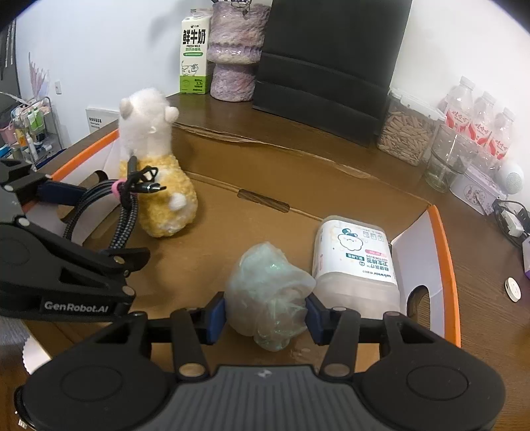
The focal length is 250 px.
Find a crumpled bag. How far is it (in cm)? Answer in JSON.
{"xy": [268, 294], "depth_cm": 12.2}
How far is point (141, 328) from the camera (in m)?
0.07
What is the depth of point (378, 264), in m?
0.17
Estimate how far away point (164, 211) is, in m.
0.18
